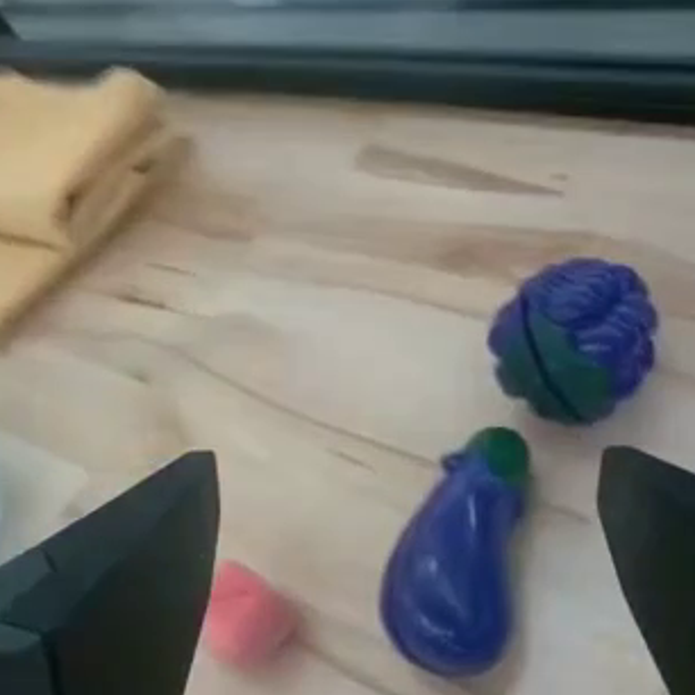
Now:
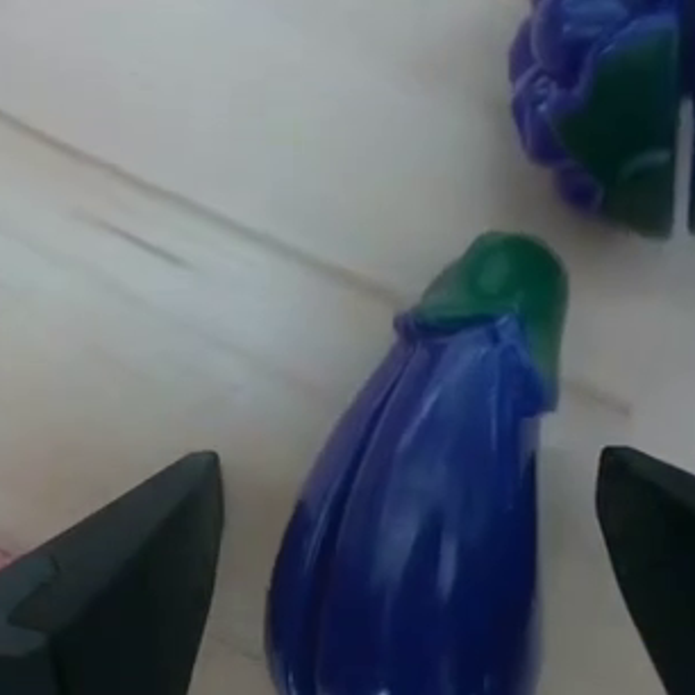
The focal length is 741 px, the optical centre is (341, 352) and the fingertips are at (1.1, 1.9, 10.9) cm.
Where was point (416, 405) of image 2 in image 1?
[439, 502]
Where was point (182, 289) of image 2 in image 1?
[364, 476]
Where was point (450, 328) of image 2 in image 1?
[458, 466]
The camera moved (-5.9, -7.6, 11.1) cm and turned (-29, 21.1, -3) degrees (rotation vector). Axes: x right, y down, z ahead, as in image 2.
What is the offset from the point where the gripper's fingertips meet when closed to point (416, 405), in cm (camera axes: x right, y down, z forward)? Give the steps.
Same point in image 1: (439, 502)
Lens distortion: small
With the camera's turn undone = (439, 502) rotated by (29, -21.1, 3) degrees = (157, 110)
Parallax in y = 110 − 405 = -295 px
Pixels from centre = 110 − 352 = -242 px
Depth = (focal length × move down − pixels from centre × move ahead) / parallax = (741 × (-7.6) − (-242) × 11.1) / (-295) = (-5631.6 − (-2686.2)) / (-295) = -2945.4 / (-295) = 10.0 cm
Right of the camera = (x − centre x) × depth / focal length = (416 − 341) × 10.0 / 741 = 1.0 cm
Down from the camera = (y − centre y) × depth / focal length = (405 − 352) × 10.0 / 741 = 0.7 cm
Offset = (right, down, depth) − fingertips = (1.0, 0.7, 10.0) − (1.1, 1.9, 10.9) = (-0.1, -1.2, -0.9) cm
Would the fingertips close on that exact spot? maybe
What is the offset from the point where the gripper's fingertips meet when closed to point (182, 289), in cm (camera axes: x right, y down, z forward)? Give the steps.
Same point in image 1: (364, 476)
Lens distortion: small
With the camera's turn undone = (364, 476) rotated by (29, -21.1, 3) degrees = (72, 74)
Parallax in y = 74 − 289 = -215 px
Pixels from centre = 74 − 352 = -278 px
Depth = (focal length × move down − pixels from centre × move ahead) / parallax = (741 × (-7.6) − (-278) × 11.1) / (-215) = (-5631.6 − (-3085.8)) / (-215) = -2545.8 / (-215) = 11.8 cm
Right of the camera = (x − centre x) × depth / focal length = (182 − 341) × 11.8 / 741 = -2.5 cm
Down from the camera = (y − centre y) × depth / focal length = (289 − 352) × 11.8 / 741 = -1.0 cm
Offset = (right, down, depth) − fingertips = (-2.5, -1.0, 11.8) − (1.1, 1.9, 10.9) = (-3.6, -2.9, 0.9) cm
Would the fingertips close on that exact spot? no
